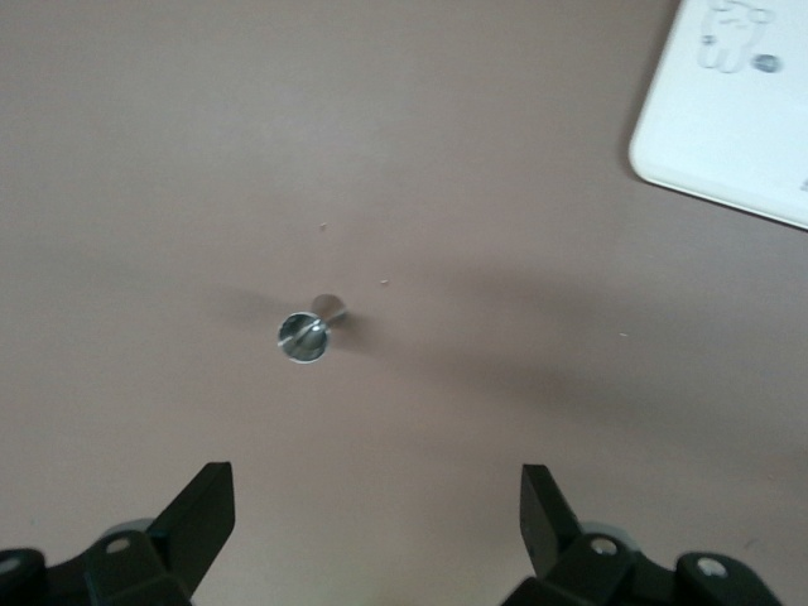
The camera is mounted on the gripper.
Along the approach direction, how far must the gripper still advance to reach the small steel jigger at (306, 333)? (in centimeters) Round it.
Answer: About 30 centimeters along the axis.
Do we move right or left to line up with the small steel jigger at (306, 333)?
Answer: The answer is left.
